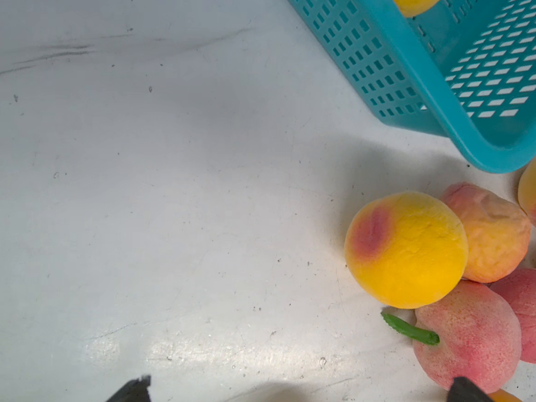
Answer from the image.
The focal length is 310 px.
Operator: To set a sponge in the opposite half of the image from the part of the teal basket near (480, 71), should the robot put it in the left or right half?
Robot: left
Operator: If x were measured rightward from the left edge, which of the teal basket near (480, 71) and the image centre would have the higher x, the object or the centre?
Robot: the object
